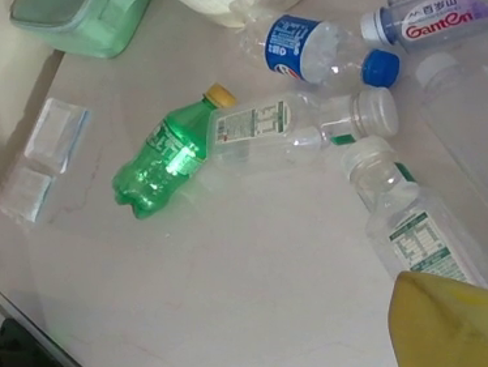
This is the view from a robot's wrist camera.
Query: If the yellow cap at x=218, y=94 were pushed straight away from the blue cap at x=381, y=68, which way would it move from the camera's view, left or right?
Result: Left.
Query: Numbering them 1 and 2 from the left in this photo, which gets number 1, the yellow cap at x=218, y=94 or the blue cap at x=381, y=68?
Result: The yellow cap.
